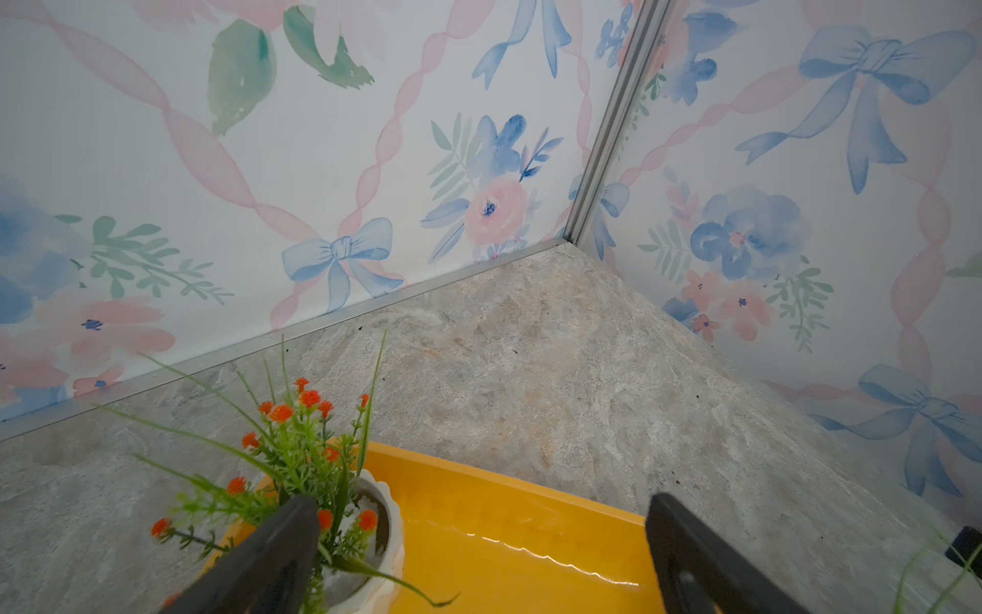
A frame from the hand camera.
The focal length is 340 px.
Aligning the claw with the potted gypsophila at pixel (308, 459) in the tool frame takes 0.096 m to the left and 0.064 m down.
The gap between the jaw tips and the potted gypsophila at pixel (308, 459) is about 0.136 m.
